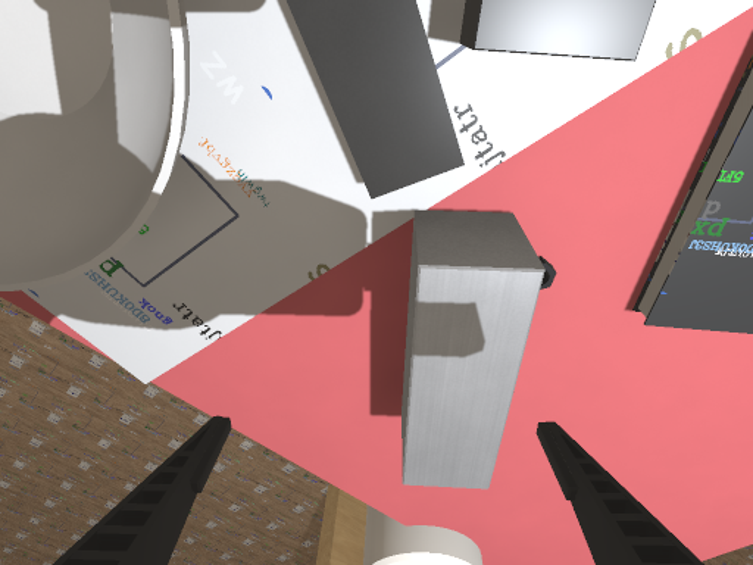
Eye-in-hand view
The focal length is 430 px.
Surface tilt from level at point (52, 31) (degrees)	0 deg
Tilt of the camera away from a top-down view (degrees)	32 deg
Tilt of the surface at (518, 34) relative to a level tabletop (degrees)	0 deg
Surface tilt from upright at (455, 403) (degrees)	90 deg
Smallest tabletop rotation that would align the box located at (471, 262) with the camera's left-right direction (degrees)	89 deg
